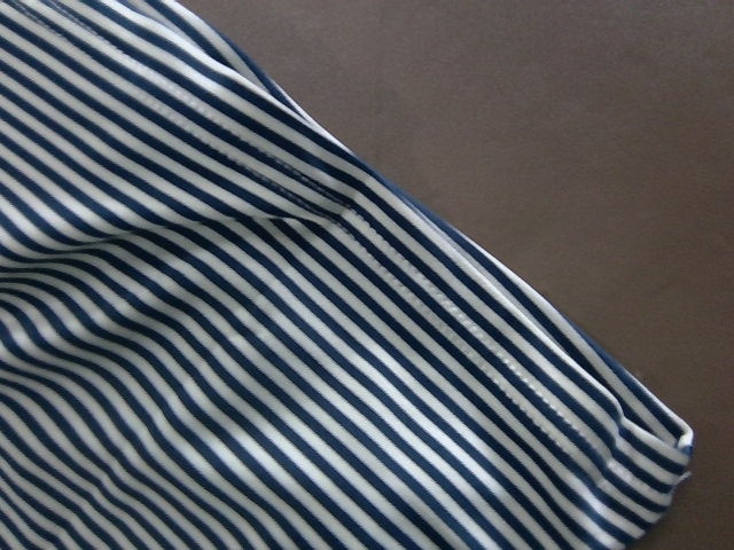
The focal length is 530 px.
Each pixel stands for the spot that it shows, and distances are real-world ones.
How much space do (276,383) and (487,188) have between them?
3.42 inches

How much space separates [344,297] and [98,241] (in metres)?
0.077

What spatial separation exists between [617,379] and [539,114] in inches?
3.26

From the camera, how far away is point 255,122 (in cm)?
15.8

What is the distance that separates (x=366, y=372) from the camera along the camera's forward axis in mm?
158

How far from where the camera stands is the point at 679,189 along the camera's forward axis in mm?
159

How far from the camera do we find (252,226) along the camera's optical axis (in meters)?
0.162

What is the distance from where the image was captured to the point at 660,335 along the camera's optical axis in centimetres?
15.7

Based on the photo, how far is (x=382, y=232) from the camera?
15.9cm

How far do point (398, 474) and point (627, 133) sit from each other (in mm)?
123

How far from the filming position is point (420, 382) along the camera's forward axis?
0.158 meters

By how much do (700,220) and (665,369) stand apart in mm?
46

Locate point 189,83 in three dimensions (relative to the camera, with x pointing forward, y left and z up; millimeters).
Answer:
(159, 54, 57)

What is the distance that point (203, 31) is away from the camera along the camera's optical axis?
164 millimetres

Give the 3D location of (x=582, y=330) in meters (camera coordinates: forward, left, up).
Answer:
(0.156, -0.063, -0.017)

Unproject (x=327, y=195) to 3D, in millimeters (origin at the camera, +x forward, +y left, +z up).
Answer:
(160, 12, 24)

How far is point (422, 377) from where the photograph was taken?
158 mm

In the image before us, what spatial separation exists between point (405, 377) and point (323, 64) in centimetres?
10.1
